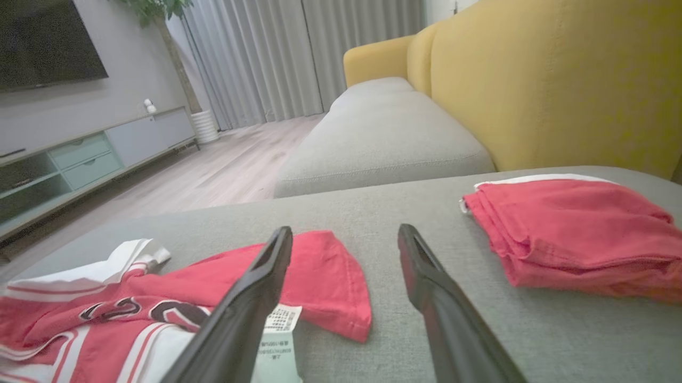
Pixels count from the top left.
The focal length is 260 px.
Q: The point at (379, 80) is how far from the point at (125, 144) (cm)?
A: About 226.4 cm, straight-line.
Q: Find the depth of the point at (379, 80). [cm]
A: About 241.9 cm.
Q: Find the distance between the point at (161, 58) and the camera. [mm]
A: It's about 3007 mm away.
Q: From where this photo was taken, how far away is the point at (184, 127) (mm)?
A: I'd estimate 2807 mm.
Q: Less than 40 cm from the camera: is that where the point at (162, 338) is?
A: Yes.
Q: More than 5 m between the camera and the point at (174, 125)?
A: No.
